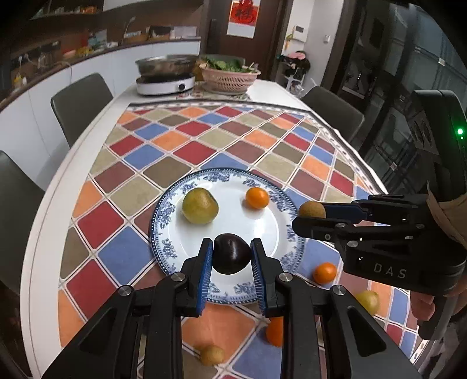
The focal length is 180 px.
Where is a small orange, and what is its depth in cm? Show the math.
Pixel: (257, 198)
Edge pixels: (245, 198), (269, 198)
Size in the image = 269 - 245 = 24 px
True size ≈ 3.7 cm
Distance = focal length · true size / size in the image = 180 · 3.7 / 24 = 27.8 cm
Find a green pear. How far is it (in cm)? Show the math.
Pixel: (200, 205)
Edge pixels: (186, 194), (212, 220)
Size in the image = √((212 - 186)² + (220 - 194)²) = 37 px
True size ≈ 4.8 cm
Distance = focal length · true size / size in the image = 180 · 4.8 / 37 = 23.4 cm
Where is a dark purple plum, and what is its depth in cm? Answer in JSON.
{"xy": [231, 253], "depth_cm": 10.4}
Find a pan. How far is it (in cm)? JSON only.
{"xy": [163, 66], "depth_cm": 47.7}
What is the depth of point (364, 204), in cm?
13.2
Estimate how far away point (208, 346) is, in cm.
13.8
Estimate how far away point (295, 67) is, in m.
1.513
